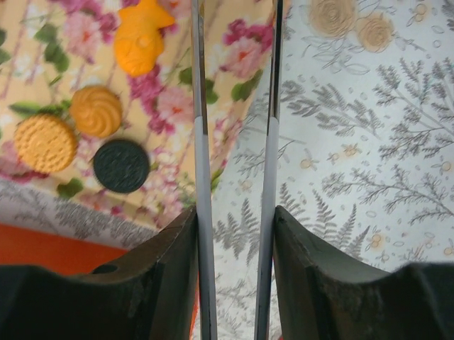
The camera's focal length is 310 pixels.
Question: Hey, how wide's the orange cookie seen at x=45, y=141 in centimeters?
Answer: Approx. 4.9 centimetres

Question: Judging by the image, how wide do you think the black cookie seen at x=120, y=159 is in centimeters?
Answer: Approx. 4.6 centimetres

